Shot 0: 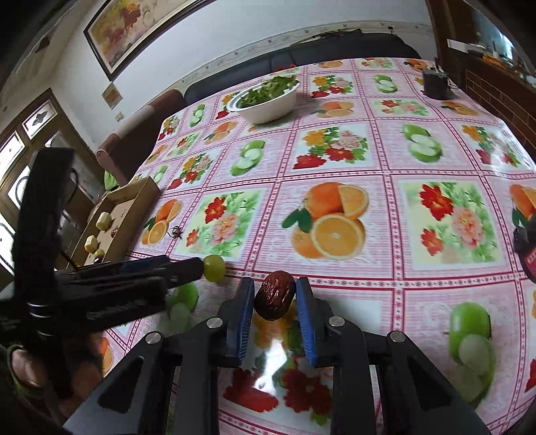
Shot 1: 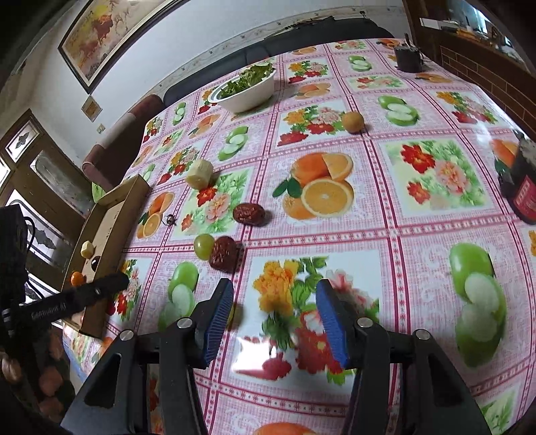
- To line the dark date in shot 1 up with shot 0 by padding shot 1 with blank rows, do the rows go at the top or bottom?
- Top
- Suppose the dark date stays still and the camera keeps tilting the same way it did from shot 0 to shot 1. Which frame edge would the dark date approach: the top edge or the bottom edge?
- The top edge
